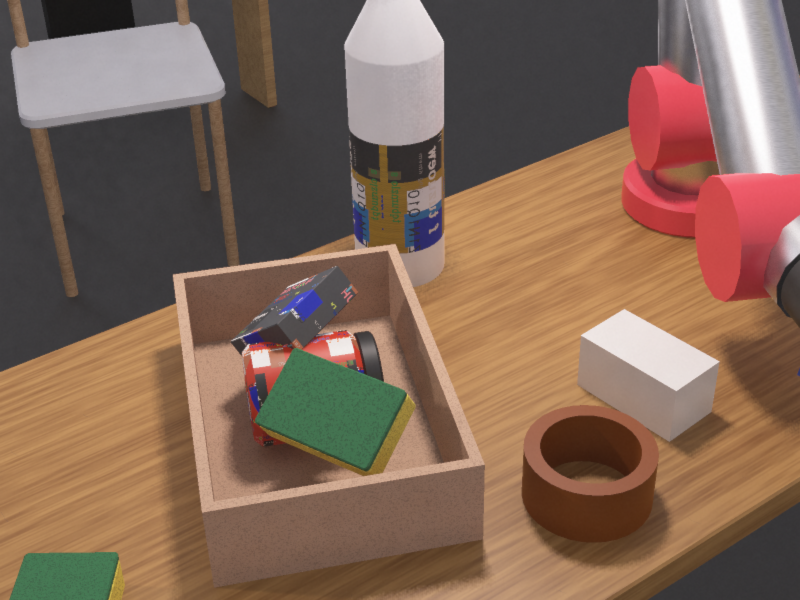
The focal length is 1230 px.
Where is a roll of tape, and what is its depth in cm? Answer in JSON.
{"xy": [582, 501], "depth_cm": 88.6}
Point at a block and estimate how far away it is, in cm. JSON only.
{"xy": [647, 374], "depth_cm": 98.5}
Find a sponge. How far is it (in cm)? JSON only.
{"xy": [336, 413], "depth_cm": 89.9}
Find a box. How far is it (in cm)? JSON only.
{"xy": [299, 311], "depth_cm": 97.2}
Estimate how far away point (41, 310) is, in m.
2.80
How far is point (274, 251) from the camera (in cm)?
297.6
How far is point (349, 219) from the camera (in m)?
3.09
